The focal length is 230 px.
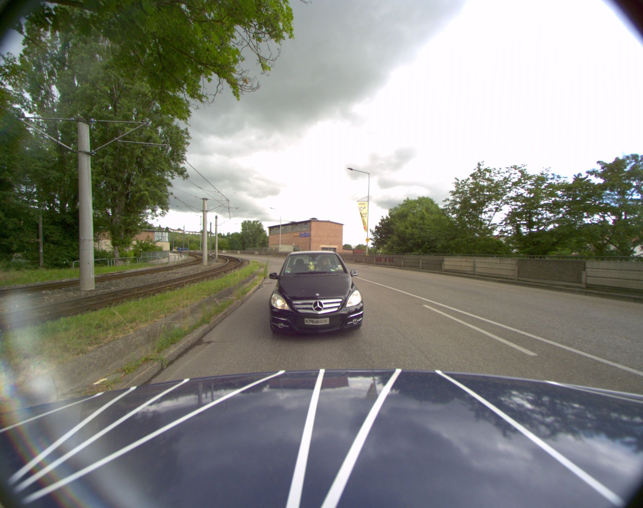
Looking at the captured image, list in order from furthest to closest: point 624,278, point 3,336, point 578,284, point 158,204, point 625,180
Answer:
point 158,204 → point 625,180 → point 578,284 → point 624,278 → point 3,336

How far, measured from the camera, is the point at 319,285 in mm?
4423

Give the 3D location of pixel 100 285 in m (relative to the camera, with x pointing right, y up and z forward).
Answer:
(-10.49, -1.35, 10.66)

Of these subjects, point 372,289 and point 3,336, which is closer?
point 3,336

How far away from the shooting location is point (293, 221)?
71.2m

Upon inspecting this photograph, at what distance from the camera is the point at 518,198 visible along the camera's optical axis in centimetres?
1792

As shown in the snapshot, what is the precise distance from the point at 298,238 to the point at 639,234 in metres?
53.7

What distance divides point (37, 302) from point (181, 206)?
1599 centimetres

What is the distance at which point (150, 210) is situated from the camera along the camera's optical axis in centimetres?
2454

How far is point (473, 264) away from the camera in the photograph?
11.5m

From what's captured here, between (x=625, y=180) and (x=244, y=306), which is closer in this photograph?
(x=244, y=306)

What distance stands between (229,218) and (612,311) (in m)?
39.8

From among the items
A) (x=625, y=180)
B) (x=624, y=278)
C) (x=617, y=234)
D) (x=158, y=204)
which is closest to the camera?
(x=624, y=278)

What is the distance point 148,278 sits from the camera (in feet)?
44.1

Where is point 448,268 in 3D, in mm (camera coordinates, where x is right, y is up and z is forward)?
(7312, -690, 13127)

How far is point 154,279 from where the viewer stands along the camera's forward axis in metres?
13.3

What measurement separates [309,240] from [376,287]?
152 feet

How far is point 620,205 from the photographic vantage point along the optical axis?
35.9 ft

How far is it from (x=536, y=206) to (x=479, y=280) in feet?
33.2

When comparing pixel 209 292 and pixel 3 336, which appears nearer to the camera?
pixel 3 336

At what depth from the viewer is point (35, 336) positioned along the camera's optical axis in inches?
164

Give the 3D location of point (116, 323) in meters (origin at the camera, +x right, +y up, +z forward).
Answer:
(-3.88, -1.25, 4.24)

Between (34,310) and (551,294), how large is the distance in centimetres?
1631
